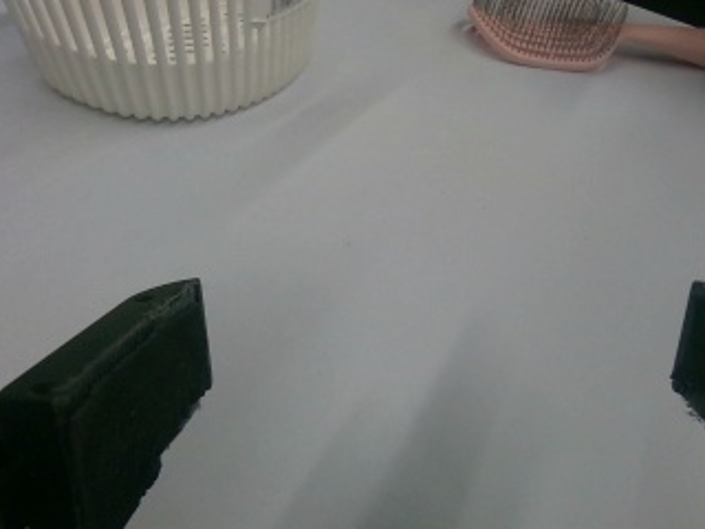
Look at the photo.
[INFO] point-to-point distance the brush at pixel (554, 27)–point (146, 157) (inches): 12.5
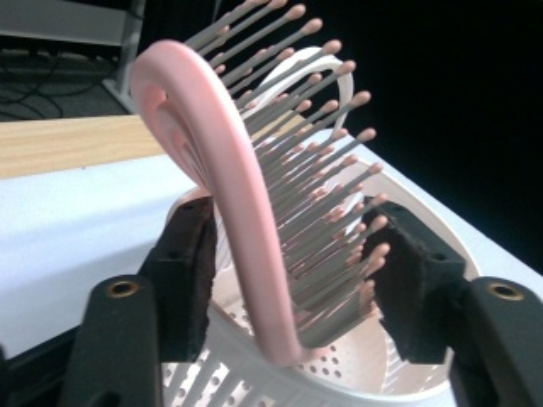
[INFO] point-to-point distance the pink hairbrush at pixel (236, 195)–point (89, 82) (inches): 76.5
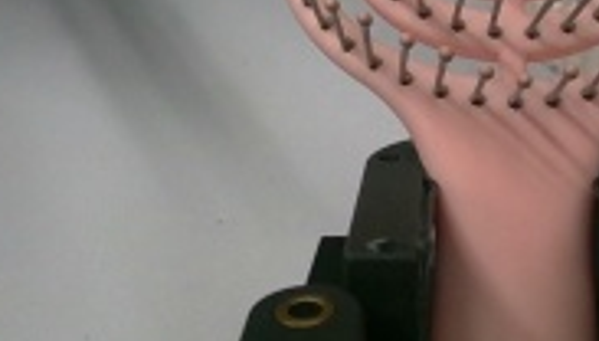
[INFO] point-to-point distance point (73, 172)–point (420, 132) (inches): 8.1
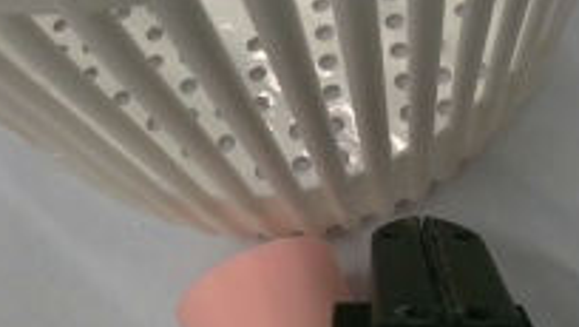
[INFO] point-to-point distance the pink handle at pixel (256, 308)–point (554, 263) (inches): 2.6
